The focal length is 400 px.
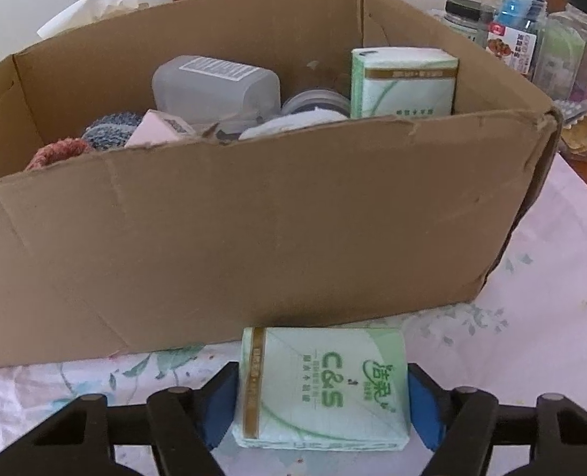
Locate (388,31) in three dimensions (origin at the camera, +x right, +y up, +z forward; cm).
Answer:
(6.1, 14.1, 23.8)

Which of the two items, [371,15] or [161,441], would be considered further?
[371,15]

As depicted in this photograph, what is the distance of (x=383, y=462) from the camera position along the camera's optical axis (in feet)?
0.434

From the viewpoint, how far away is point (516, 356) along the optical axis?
0.159 meters

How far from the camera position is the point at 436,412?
4.21 inches

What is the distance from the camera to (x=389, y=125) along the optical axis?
101mm

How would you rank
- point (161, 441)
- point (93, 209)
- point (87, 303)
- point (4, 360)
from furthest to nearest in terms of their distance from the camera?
point (4, 360) > point (87, 303) > point (93, 209) > point (161, 441)

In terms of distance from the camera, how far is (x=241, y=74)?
234 mm

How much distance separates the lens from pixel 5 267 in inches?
4.44

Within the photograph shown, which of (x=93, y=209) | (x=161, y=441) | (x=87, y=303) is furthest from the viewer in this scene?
(x=87, y=303)

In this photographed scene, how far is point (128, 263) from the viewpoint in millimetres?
122

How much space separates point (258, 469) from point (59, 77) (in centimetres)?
31.1

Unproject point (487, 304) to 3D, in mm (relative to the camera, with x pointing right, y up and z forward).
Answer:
(96, -32, 180)

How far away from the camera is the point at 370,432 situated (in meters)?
0.125

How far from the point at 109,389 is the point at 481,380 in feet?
0.551

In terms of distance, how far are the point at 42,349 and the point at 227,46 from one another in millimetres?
241

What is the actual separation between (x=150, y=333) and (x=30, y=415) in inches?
3.18

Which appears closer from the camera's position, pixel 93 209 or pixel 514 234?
pixel 93 209

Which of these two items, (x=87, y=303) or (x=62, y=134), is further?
(x=62, y=134)

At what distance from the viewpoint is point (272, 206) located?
0.115 m

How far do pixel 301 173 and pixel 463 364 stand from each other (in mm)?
116

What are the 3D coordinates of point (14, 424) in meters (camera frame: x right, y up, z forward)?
(-0.139, -0.086, 0.143)

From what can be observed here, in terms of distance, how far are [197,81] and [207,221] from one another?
0.164 m
